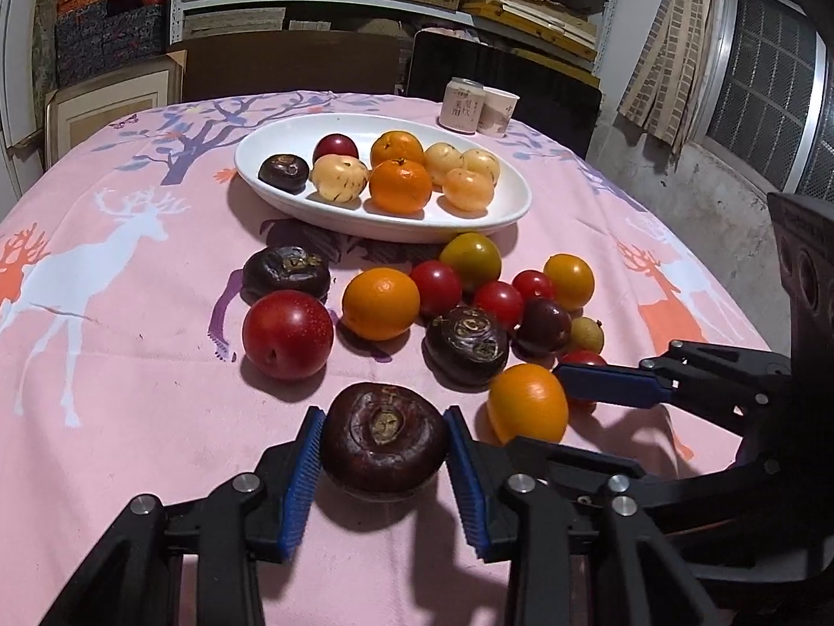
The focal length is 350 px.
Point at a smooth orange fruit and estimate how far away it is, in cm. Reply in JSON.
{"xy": [528, 404], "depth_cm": 13.1}
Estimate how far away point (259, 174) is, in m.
0.241
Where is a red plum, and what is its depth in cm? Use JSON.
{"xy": [287, 335], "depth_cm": 13.4}
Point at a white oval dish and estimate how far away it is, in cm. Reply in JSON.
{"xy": [382, 221], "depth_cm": 19.2}
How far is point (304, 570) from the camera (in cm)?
9.9
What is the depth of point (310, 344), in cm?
13.8
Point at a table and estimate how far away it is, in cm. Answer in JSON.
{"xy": [101, 411], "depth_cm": 12.0}
